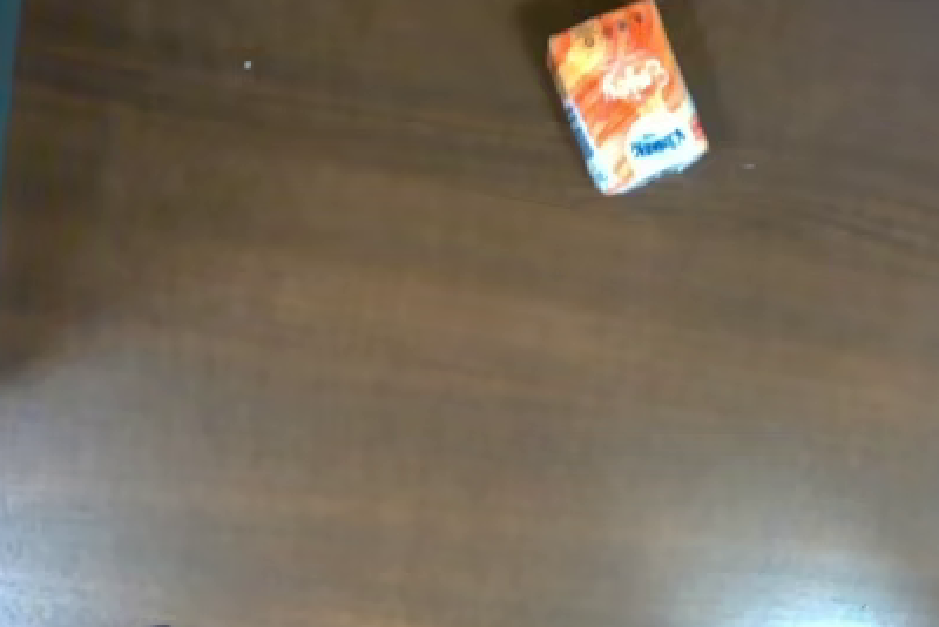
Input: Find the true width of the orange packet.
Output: About 5.4 cm
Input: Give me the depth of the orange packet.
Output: About 35.2 cm
